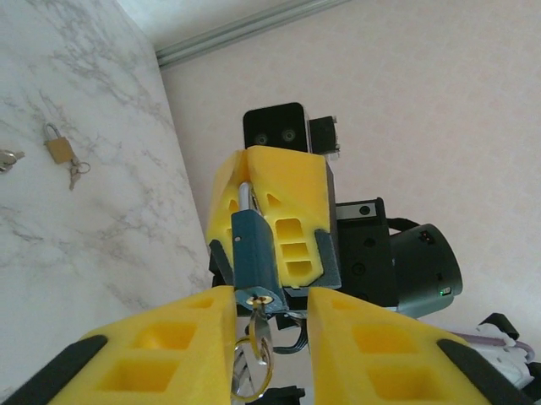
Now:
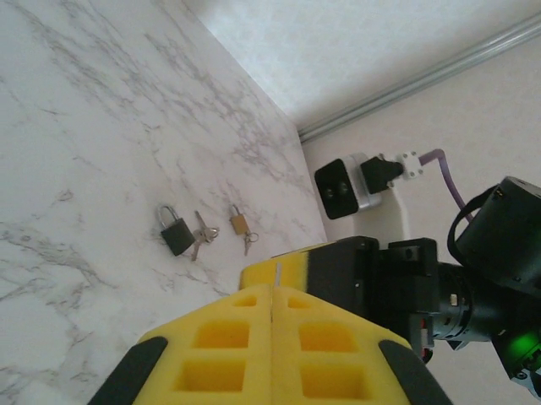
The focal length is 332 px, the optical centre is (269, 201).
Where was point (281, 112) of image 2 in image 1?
[132, 23]
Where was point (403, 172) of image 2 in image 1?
moved
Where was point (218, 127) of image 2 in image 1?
[23, 16]
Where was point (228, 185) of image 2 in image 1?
[43, 98]
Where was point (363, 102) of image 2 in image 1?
[229, 26]
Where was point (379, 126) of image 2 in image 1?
[246, 56]
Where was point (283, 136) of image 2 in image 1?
[135, 53]
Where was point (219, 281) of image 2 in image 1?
[23, 221]
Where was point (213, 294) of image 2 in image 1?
[14, 239]
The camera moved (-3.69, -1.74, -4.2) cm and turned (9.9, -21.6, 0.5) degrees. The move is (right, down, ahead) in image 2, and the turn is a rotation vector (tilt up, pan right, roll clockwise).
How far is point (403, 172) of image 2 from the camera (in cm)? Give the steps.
Match in image 1: it moved, so can't triangulate
Depth ≈ 22.8 cm
